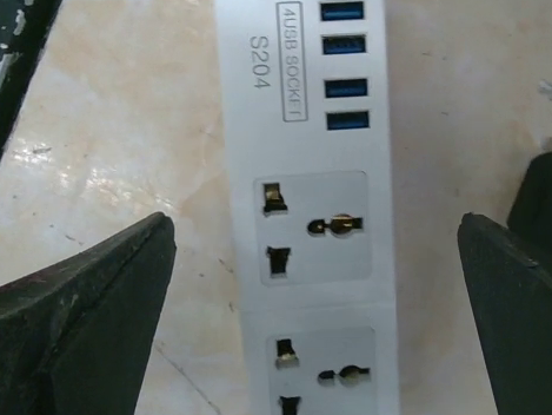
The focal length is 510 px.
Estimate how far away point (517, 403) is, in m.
0.11
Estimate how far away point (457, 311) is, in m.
0.19
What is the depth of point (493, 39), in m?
0.18
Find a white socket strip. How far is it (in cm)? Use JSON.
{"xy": [300, 8], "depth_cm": 14.4}
